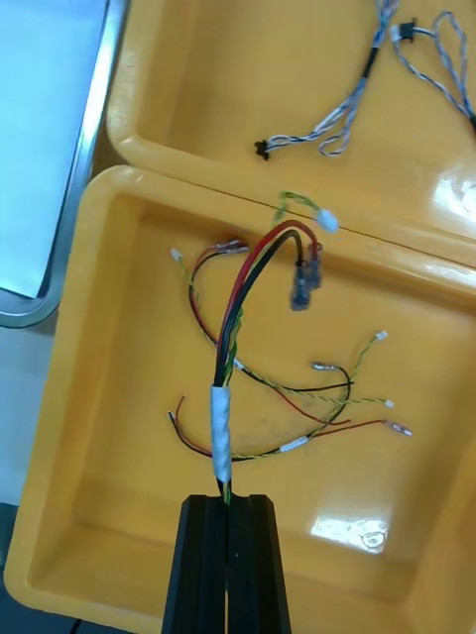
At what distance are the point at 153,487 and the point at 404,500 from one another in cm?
21.1

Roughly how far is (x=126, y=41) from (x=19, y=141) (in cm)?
11.8

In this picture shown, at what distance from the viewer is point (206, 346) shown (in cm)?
30.2

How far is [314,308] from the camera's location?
0.971 ft

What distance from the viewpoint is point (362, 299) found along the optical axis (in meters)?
0.295

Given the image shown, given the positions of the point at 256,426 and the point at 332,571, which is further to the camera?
the point at 332,571

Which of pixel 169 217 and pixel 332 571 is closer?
pixel 169 217

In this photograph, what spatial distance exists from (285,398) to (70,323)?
0.550ft

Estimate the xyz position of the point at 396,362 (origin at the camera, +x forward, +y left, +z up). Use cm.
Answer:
(30.4, -13.0, -3.5)

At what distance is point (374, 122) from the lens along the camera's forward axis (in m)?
0.271

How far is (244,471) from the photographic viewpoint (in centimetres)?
32.1

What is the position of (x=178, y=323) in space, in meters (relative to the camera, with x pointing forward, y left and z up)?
(0.299, 0.038, -0.005)

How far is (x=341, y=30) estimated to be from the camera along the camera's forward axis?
261 millimetres

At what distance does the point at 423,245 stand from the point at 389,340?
9.6 centimetres

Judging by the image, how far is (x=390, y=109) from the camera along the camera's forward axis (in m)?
0.270

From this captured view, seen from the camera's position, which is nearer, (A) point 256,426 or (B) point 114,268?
(B) point 114,268

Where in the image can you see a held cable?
(219, 427)

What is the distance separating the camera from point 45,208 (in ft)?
0.928
